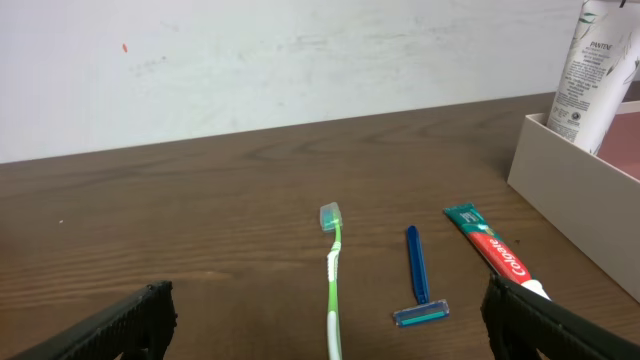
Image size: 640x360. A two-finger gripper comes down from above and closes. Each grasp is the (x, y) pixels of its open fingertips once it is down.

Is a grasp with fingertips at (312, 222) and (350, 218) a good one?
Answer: Yes

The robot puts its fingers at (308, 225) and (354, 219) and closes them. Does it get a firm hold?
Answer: Yes

